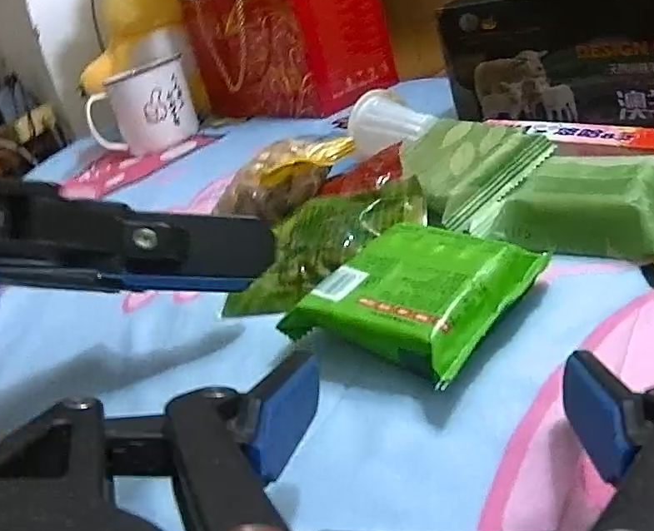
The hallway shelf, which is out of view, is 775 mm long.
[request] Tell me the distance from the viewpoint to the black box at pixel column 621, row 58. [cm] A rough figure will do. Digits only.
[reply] 28
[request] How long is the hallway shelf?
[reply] 775 mm
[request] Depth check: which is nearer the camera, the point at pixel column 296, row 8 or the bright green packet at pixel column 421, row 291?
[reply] bright green packet
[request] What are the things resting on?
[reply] A light blue and pink cloth
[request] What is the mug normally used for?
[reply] It is used for holding drinks.
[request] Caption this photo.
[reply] Black gripper fingers reach around snack packets on a patterned cloth.
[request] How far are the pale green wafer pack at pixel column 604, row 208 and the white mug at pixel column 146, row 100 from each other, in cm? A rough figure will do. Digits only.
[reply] 49
